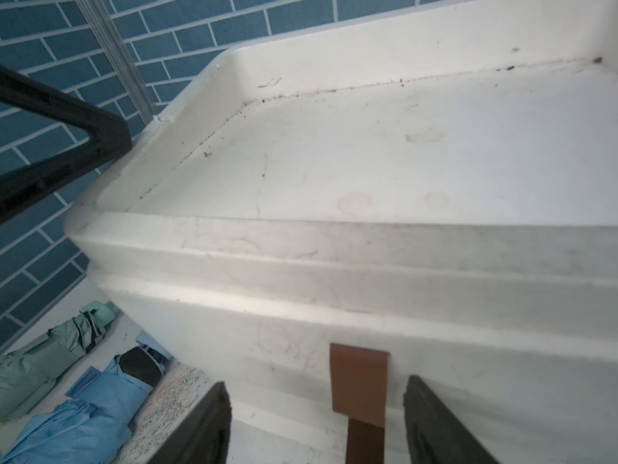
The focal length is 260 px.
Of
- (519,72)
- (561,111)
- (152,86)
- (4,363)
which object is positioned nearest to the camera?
(561,111)

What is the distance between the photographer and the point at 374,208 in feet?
0.333

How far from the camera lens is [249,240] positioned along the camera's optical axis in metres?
0.086

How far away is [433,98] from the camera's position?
0.539 ft

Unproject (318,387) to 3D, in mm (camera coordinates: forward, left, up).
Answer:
(118, -5, -67)

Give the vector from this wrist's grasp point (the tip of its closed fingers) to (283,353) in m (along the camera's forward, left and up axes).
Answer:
(0.014, 0.012, 0.006)

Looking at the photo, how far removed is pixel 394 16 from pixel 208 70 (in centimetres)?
13.0

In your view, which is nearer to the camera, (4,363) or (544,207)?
(544,207)

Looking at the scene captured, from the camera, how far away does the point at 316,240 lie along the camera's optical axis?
0.080 metres

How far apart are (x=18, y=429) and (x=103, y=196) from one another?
409 millimetres

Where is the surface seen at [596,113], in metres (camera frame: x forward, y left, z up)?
(0.121, -0.133, 0.051)

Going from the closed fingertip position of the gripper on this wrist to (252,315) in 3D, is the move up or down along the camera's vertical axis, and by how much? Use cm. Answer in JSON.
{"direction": "up", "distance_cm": 2.5}

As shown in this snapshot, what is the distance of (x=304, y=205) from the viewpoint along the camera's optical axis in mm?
112

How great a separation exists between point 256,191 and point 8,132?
61.2 centimetres

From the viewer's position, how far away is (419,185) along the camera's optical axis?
4.21 inches

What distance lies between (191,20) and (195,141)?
1.645ft

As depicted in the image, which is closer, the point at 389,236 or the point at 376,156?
the point at 389,236

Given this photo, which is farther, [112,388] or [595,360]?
[112,388]

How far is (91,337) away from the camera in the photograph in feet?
1.240

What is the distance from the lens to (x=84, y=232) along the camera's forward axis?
0.359ft

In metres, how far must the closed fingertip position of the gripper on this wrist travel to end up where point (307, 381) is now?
0.027

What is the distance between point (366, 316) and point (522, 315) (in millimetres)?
40

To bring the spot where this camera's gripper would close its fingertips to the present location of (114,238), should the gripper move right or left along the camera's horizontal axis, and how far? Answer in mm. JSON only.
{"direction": "left", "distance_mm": 78}

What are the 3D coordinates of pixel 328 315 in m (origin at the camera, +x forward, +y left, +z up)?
(0.086, -0.007, -0.026)

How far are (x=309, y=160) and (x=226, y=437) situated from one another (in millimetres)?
117

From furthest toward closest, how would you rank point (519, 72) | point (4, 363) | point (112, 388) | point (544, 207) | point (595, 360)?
point (4, 363) > point (112, 388) > point (519, 72) > point (544, 207) > point (595, 360)

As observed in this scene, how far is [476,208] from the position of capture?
0.092 m
